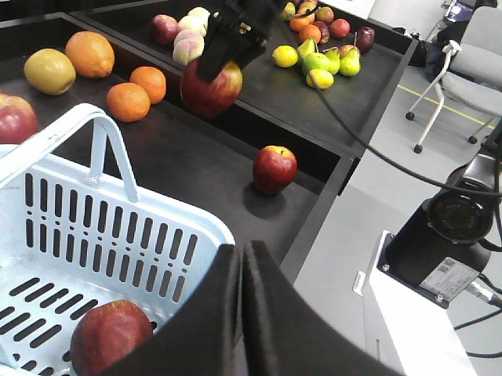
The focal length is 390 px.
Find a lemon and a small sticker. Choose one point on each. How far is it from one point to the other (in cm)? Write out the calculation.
Lemon: pixel (49, 70), depth ≈ 70.4 cm
Small sticker: pixel (452, 276), depth ≈ 45.1 cm
Difference across the image ≈ 65.0 cm
Depth difference = 70.4 − 45.1 = 25.3 cm
Straight-line distance = √(difference across the image² + depth difference²) = √(65.0² + 25.3²) = 69.8 cm
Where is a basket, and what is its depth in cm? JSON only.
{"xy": [91, 239], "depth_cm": 44.1}
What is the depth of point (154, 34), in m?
1.064
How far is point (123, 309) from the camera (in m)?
0.391
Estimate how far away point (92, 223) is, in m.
0.428
